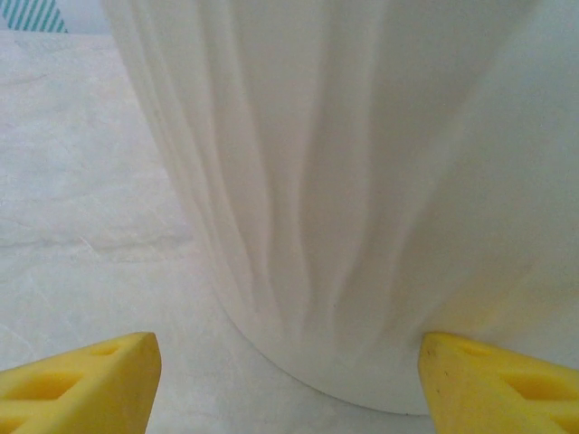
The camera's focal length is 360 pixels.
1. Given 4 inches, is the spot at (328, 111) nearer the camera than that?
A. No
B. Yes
B
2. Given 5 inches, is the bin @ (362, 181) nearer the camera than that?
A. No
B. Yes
B
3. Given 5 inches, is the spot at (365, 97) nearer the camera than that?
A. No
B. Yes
B
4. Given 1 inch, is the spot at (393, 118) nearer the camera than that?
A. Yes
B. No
B
